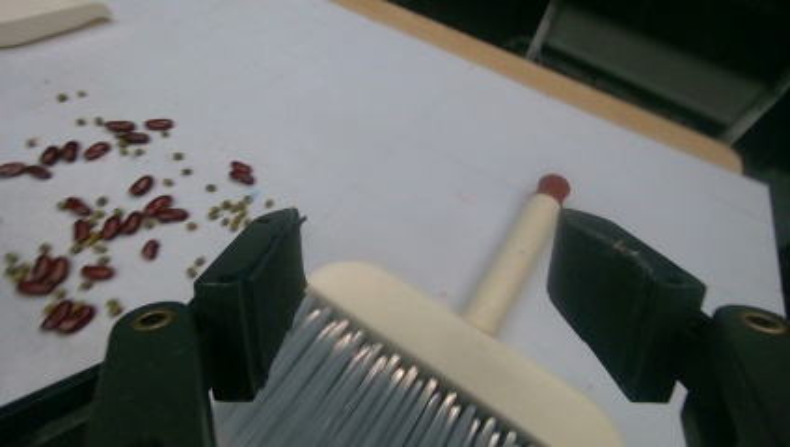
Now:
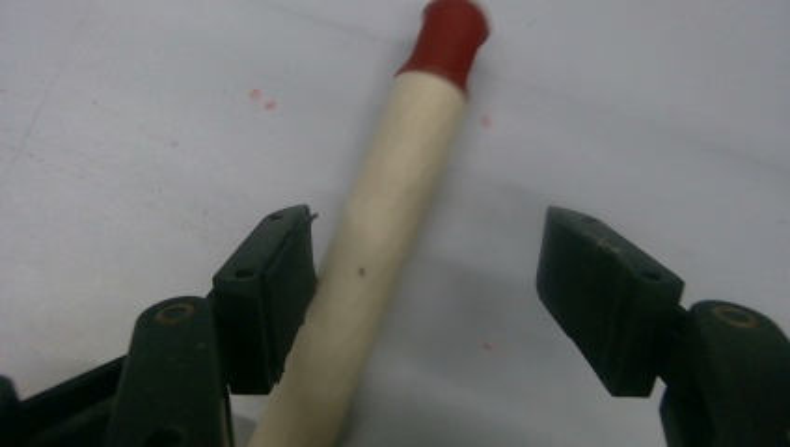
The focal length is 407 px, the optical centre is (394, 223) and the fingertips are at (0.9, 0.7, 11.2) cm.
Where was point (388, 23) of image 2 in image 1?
[518, 183]
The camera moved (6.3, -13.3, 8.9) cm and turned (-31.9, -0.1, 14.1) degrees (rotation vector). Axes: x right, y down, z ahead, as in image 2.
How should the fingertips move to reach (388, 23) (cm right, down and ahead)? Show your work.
Match in image 1: (518, 183)
Lens distortion: small
Without the rotation = (518, 183) rotated by (31.9, 0.1, -14.1) degrees = (503, -130)
Disparity in y = -130 − 23 = -153 px
Pixels from centre = -130 − 223 = -353 px
Depth = (focal length × move down − pixels from centre × move ahead) ÷ disparity = (407 × (-13.3) − (-353) × 8.9) ÷ (-153) = (-5413.1 − (-3141.7)) ÷ (-153) = -2271.4 ÷ (-153) = 14.8 cm
Right of the camera = (x − centre x) × depth ÷ focal length = (388 − 394) × 14.8 ÷ 407 = -0.2 cm
Down from the camera = (y − centre y) × depth ÷ focal length = (23 − 223) × 14.8 ÷ 407 = -7.3 cm
Offset = (right, down, depth) − fingertips = (-0.2, -7.3, 14.8) − (0.9, 0.7, 11.2) = (-1.1, -8.0, 3.6) cm
Is that point where the fingertips would close? no
